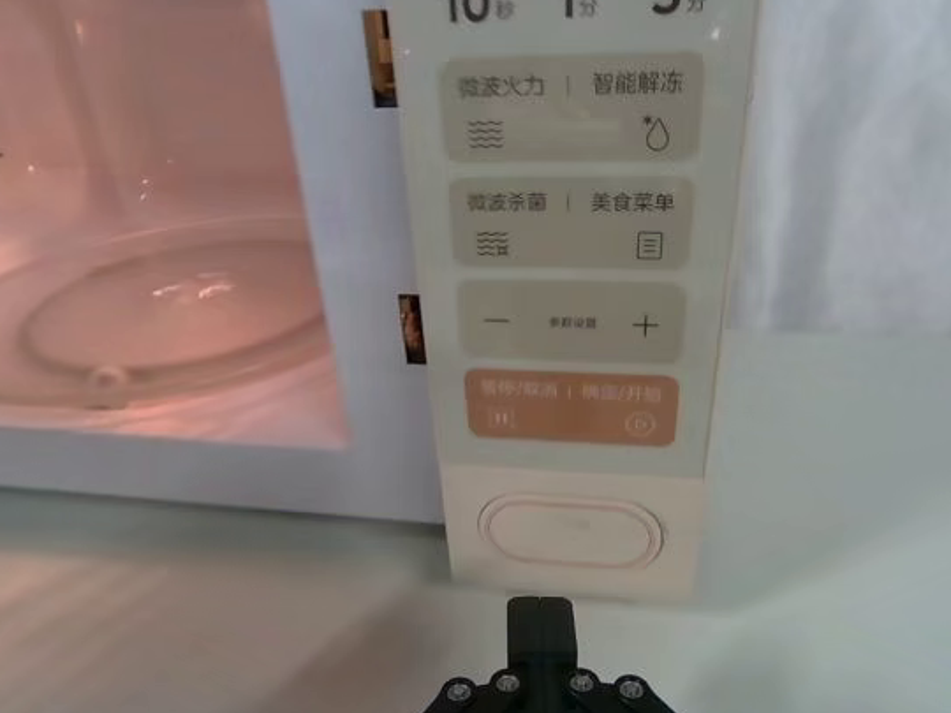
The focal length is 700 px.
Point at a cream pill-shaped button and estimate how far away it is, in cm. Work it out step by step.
Location: (534, 529)
Opposite edges: (479, 525), (660, 538)
Size in the image = √((660 - 479)² + (538 - 525)²) = 181 px
Actual size ≈ 5.7 cm
Distance = focal length · actual size / size in the image = 700 · 5.7 / 181 = 22.0 cm
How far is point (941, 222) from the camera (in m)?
0.452
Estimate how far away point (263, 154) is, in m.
0.472
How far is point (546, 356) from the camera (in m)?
0.187
